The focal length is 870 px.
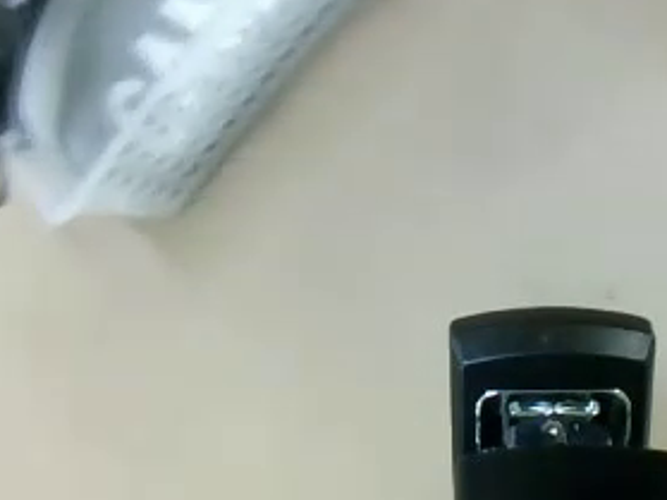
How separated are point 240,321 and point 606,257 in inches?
5.58

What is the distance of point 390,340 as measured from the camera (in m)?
0.319

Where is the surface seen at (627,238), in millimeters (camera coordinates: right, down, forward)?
(101, -6, 292)

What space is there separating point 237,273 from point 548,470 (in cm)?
24.7

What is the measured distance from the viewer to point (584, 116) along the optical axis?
0.302 m

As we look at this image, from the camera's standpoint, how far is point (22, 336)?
38.0 cm

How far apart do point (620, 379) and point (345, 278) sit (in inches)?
8.01

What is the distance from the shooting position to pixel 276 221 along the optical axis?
13.63 inches

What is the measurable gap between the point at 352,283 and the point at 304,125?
0.068m

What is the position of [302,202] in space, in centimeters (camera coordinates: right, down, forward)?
(-1.3, -1.9, 34.4)

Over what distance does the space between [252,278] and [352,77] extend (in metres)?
0.088

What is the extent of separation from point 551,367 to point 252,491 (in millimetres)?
215

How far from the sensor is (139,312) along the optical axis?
357 mm

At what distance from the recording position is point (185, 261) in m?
0.355

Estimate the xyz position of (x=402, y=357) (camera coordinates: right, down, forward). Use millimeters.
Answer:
(25, 39, 315)

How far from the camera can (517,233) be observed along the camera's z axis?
30.9cm

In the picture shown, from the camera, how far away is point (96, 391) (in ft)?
1.179

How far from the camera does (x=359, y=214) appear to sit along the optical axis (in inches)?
13.16
